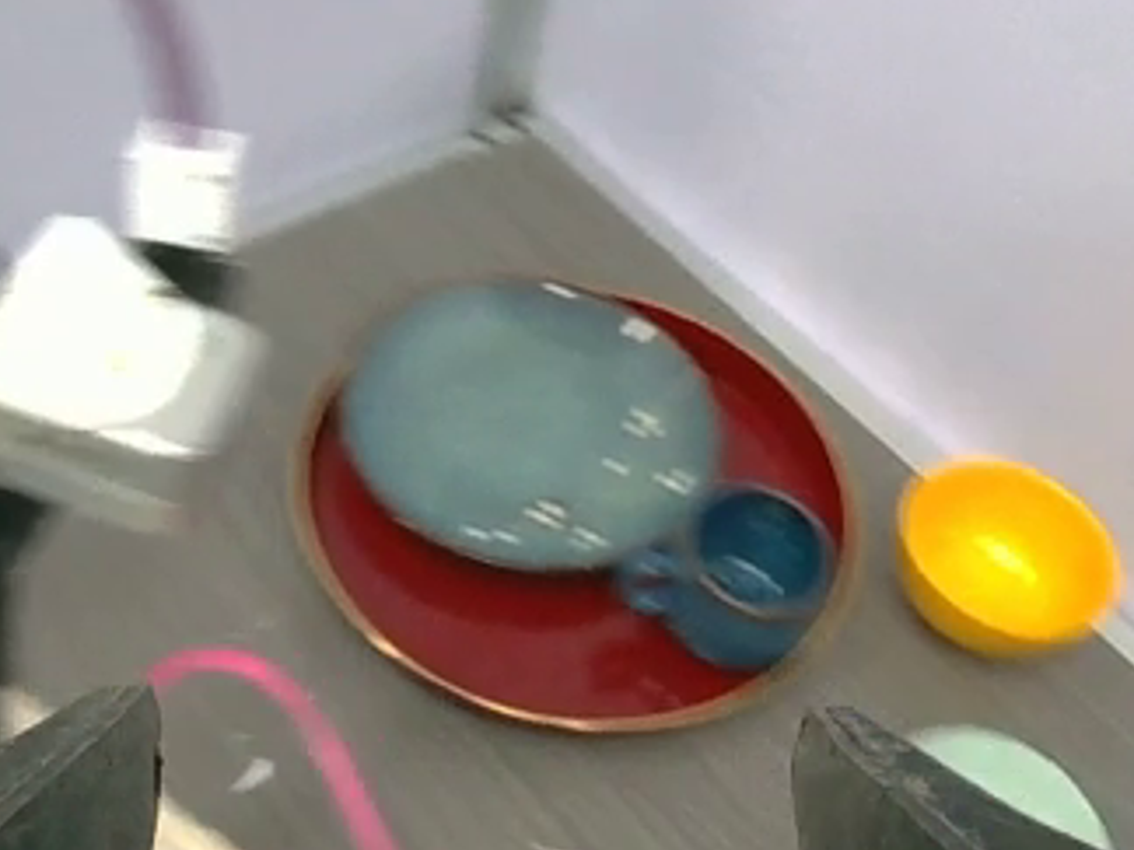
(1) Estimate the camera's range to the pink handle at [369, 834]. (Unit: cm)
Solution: 62.5cm
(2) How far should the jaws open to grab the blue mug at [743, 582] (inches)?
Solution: 3.1in
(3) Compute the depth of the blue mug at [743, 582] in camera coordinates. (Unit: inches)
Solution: 28.0in
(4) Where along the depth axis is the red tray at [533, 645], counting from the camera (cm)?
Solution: 69.4cm
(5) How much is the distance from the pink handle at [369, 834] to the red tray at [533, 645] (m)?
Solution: 0.132m
